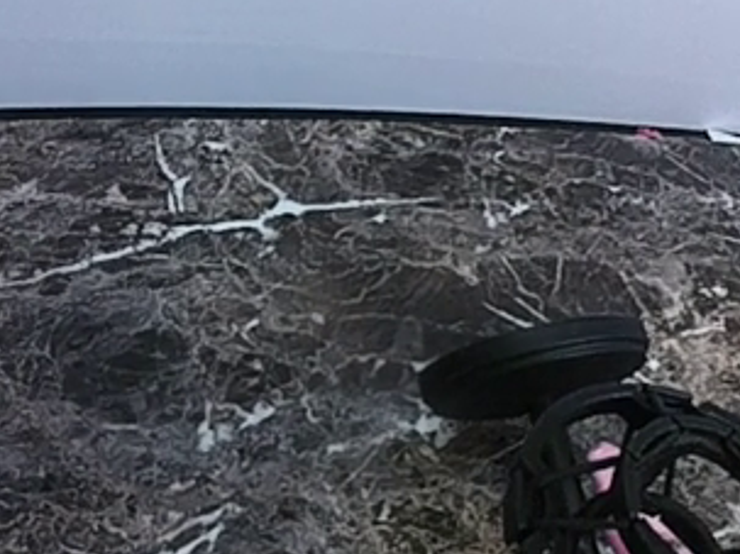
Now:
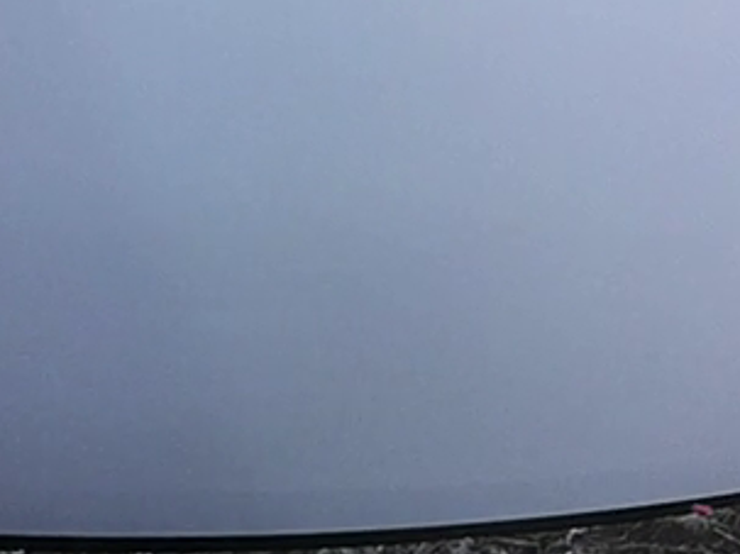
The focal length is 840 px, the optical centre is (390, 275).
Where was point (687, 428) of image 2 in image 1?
[646, 27]
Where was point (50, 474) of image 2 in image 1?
out of view
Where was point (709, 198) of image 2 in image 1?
out of view
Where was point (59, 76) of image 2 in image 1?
out of view
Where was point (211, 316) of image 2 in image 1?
out of view
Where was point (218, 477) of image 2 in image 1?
[60, 16]
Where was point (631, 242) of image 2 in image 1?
out of view
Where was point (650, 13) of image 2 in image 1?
out of view
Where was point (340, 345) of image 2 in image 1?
out of view
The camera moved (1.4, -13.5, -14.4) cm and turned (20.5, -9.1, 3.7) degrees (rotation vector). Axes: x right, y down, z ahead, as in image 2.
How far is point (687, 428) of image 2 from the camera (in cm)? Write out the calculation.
Same point in image 1: (646, 27)
Lens distortion: too large to triangulate
Estimated depth ≈ 77.1 cm
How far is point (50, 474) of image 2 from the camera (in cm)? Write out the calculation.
Same point in image 1: out of view, so can't triangulate
Estimated depth ≈ 64.3 cm
